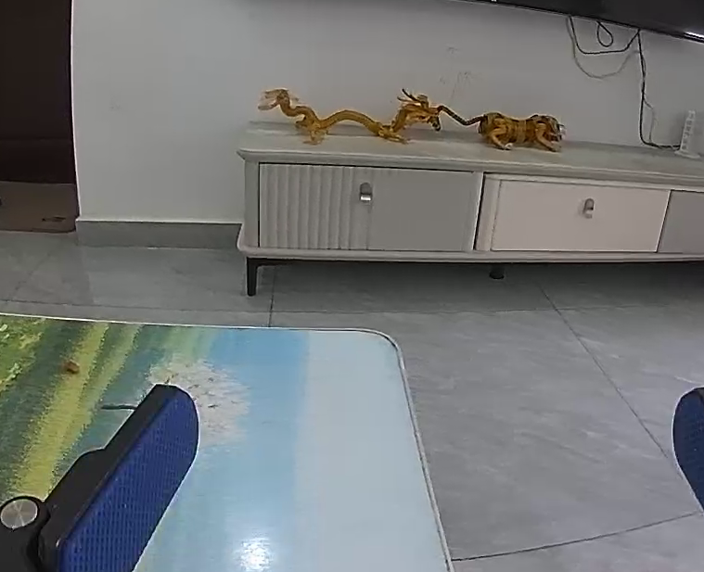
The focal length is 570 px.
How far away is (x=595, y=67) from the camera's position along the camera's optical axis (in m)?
1.61

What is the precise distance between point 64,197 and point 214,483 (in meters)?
2.15

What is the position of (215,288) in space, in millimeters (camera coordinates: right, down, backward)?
(-388, 12, -1593)

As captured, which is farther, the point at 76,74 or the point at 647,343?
the point at 76,74

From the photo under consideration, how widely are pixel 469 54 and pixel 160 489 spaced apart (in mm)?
1681

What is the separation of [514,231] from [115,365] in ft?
4.16

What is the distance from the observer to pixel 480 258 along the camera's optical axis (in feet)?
5.16

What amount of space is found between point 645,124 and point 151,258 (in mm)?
1692

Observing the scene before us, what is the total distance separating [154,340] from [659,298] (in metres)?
1.60

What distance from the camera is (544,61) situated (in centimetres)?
159.5

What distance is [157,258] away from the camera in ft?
5.68

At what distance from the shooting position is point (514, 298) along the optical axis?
63.70 inches

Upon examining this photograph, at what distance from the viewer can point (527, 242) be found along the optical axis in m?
1.56

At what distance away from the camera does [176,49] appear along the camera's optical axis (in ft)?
5.00

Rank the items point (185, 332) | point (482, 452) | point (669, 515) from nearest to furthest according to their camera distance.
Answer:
point (185, 332), point (669, 515), point (482, 452)

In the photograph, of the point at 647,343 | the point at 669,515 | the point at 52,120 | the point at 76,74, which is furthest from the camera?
the point at 52,120

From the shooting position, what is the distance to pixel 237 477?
385 millimetres

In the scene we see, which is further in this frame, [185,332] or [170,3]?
[170,3]

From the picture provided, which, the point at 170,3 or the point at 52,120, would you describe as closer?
the point at 170,3

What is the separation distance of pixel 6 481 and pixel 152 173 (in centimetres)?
148.4

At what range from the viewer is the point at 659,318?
1.52m

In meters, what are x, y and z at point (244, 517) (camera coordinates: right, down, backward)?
(-0.074, 0.153, -0.352)

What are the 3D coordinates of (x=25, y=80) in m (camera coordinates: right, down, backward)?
(-1.456, -0.833, -2.076)
